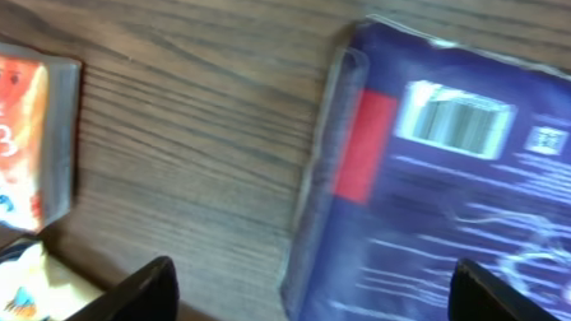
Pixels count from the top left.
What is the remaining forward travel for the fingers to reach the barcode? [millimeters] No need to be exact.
Around 48 mm to go.
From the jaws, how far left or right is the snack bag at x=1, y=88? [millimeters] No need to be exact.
It comes to 122 mm to the left.
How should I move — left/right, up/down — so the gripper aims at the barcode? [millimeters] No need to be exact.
Shift it 46 mm to the right and 20 mm up.
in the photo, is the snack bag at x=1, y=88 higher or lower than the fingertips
In the photo, the snack bag at x=1, y=88 appears higher than the fingertips.
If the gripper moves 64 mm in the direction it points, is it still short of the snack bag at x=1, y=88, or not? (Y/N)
Y.
